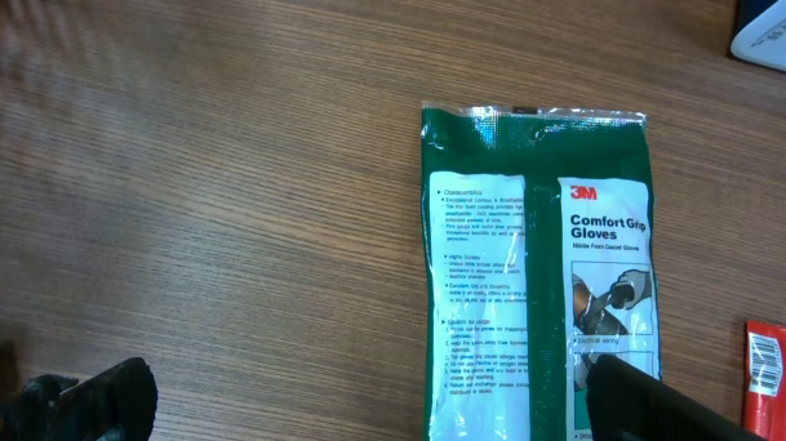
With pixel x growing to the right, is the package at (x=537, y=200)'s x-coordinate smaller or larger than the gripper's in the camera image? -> larger
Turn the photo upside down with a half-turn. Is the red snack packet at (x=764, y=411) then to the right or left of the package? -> left
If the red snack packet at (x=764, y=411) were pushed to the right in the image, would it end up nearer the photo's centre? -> no
